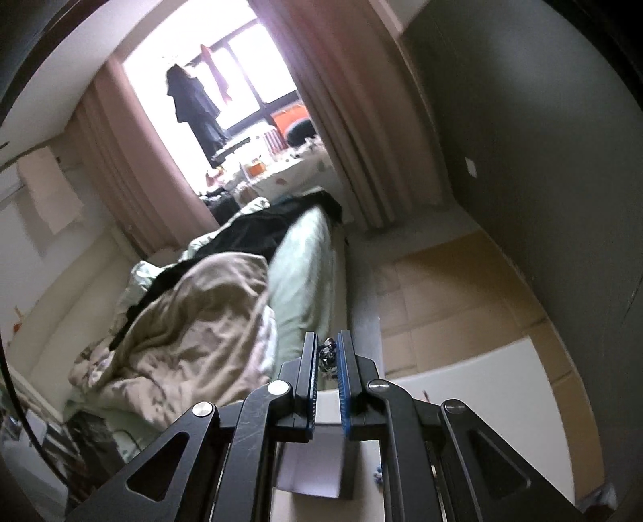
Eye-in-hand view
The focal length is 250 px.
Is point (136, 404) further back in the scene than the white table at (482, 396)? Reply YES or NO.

YES

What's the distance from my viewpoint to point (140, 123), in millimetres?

It's roughly 1151 mm from the lens.

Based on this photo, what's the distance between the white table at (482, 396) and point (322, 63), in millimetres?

roughly 1525 mm

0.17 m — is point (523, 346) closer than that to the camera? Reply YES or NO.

NO

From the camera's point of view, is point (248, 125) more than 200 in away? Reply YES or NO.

NO

